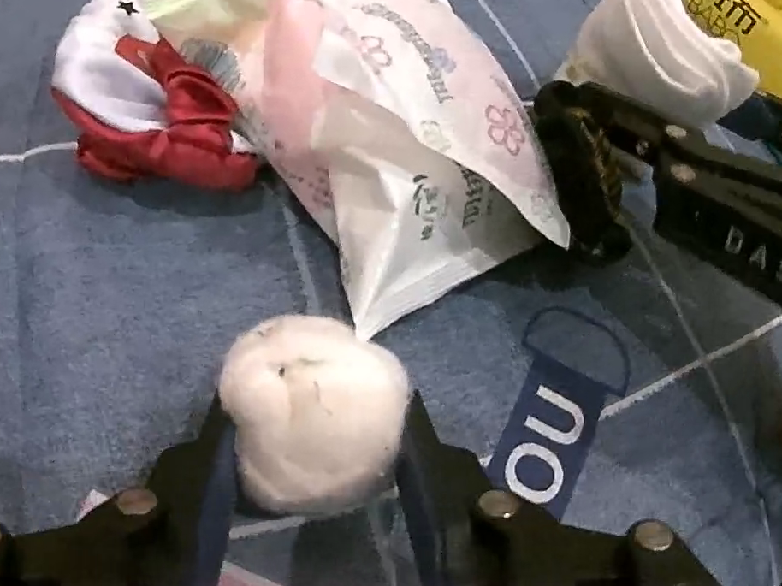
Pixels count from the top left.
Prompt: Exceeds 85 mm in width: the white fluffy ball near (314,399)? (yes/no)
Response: no

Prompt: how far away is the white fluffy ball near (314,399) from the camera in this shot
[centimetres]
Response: roughly 10.1 cm

